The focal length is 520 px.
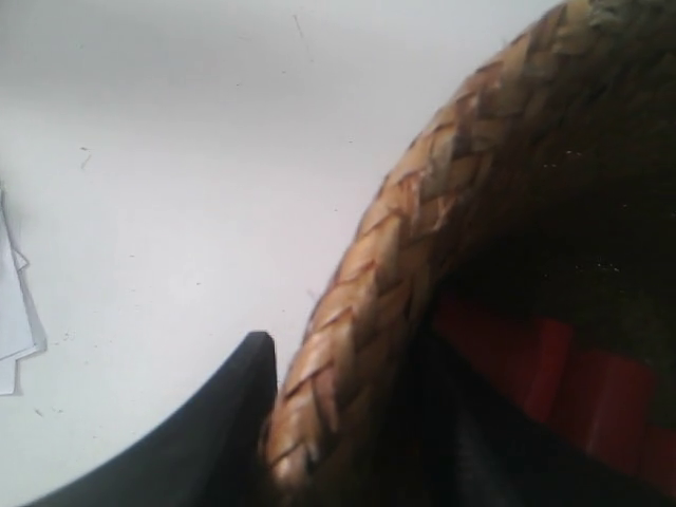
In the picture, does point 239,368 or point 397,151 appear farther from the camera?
point 397,151

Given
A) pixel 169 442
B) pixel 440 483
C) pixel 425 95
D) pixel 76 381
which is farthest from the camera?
pixel 425 95

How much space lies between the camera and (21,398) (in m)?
0.294

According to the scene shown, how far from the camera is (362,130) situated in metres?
0.358

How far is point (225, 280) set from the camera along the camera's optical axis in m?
0.322

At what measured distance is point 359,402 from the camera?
0.082 m

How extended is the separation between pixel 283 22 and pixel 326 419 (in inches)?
13.92

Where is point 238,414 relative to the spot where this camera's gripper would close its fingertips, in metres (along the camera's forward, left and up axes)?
(-0.036, 0.017, 0.002)

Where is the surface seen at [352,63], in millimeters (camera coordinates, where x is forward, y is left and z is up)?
(373, -12, 119)

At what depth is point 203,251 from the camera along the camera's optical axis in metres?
0.327

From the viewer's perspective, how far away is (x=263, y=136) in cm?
35.4

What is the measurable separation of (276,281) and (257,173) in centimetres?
7.4

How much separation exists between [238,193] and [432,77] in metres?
0.161

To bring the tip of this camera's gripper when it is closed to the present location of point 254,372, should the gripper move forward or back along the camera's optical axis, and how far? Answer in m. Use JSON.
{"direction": "back", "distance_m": 0.024}

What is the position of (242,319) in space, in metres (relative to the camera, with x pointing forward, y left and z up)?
(0.316, 0.057, -0.054)

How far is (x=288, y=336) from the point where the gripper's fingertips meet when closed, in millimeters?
199

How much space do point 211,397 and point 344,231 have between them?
25.1 centimetres

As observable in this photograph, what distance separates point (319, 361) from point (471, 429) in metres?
0.025

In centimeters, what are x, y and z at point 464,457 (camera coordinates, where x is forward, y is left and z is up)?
(8.0, -2.0, -3.5)

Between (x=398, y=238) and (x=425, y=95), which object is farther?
(x=425, y=95)

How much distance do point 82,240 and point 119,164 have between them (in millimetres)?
55

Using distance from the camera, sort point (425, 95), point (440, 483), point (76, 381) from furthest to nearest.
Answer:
point (425, 95) → point (76, 381) → point (440, 483)

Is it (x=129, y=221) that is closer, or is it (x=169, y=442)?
(x=169, y=442)

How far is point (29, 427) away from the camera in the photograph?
290 mm

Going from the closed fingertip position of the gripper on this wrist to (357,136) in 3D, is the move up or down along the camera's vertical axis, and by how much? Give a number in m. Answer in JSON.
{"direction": "up", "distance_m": 0.096}

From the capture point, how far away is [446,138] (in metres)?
0.091

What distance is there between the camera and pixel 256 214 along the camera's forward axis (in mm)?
337
